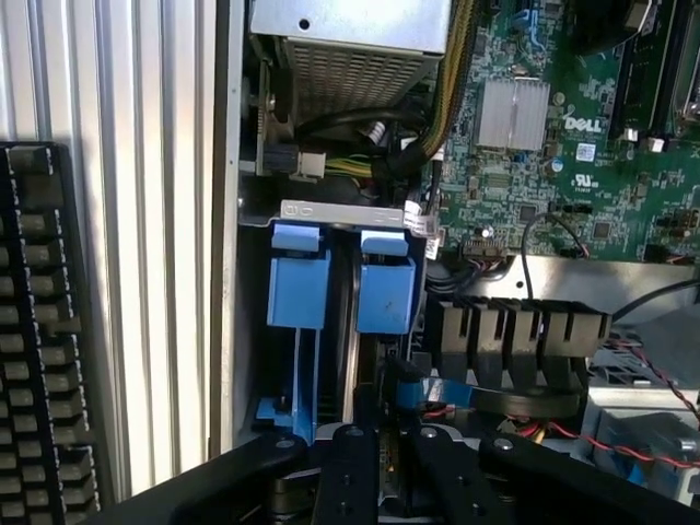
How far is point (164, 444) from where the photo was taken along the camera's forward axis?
34.6cm

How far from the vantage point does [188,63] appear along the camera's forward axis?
0.946 feet

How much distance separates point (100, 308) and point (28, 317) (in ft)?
0.146

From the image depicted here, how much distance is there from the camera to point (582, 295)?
33.4cm

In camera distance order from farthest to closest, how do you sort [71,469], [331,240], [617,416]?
[71,469] → [617,416] → [331,240]

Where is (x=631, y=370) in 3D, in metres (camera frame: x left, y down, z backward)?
(-0.178, 0.065, -0.269)

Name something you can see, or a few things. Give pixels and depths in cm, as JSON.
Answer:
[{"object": "disk", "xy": [377, 362], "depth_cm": 17.4}]

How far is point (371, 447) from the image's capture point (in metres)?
0.097

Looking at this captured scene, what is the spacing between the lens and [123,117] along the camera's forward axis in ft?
0.956

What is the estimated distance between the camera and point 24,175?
0.270 meters

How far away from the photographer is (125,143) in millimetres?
295

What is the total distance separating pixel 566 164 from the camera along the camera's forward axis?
0.985ft

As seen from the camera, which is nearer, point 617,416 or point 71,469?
point 617,416

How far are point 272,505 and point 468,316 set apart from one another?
166 millimetres

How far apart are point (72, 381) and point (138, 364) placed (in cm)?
4.6

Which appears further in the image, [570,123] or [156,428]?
[156,428]

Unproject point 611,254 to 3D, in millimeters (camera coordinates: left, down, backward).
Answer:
(-195, -10, -317)

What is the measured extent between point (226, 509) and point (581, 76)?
32.6 cm
